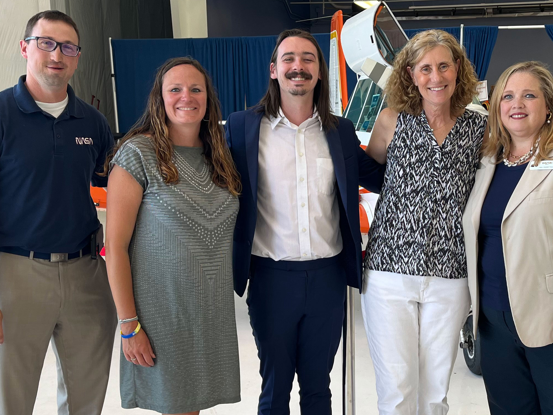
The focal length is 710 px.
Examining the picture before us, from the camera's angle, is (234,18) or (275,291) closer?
(275,291)

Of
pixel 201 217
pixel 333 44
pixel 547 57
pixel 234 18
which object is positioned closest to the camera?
pixel 201 217

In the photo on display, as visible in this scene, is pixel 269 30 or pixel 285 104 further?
pixel 269 30

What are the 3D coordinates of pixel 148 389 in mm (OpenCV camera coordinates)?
(-353, 505, 1988)

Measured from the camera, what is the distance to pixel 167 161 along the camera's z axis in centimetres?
197

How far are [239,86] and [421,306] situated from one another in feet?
35.6

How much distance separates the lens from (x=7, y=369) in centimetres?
209

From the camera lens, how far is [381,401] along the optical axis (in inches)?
85.9

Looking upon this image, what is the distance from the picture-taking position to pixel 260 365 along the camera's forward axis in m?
2.15

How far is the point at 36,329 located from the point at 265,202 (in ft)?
2.48

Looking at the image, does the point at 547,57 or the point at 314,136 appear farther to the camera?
the point at 547,57

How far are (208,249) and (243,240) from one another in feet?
0.54

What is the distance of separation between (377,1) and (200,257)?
3580 mm

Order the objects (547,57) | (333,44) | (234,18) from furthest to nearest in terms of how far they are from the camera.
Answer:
(547,57) > (234,18) > (333,44)

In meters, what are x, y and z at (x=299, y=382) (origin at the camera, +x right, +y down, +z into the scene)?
(0.08, 0.56, 2.27)

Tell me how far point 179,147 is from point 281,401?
85 cm

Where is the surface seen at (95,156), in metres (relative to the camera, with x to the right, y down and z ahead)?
(-0.54, -0.15, 2.23)

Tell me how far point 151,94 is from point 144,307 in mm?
580

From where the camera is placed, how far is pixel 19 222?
6.81 ft

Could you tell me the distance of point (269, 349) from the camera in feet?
7.15

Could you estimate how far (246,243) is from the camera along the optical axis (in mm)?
2123

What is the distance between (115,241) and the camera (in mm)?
1925

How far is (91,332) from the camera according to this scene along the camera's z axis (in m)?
2.23
